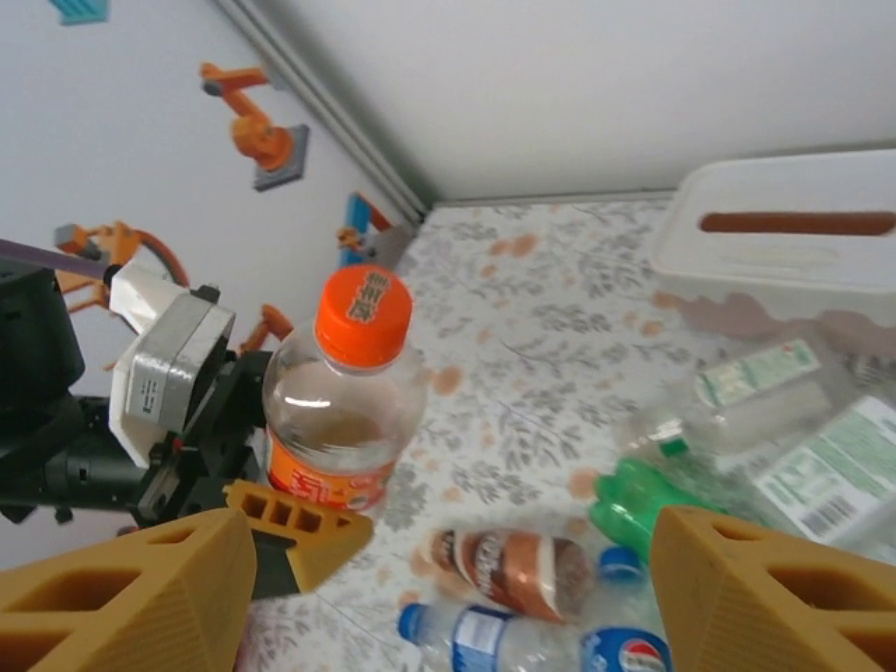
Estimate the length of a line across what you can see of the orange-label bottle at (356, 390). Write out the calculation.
Actual size ≈ 6.1 cm
Edges: (278, 351), (419, 422)
Size in pixels = √((419 − 278)² + (422 − 351)²) = 158 px
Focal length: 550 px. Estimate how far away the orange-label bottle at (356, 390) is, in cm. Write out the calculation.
Depth = focal length × actual size ÷ size in pixels = 550 × 6.1 ÷ 158 = 21.2 cm
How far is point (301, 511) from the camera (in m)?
0.23
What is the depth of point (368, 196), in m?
0.90
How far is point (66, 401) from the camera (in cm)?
25.7
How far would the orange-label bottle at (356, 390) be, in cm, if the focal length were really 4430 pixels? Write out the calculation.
Depth = focal length × actual size ÷ size in pixels = 4430 × 6.1 ÷ 158 = 171.0 cm
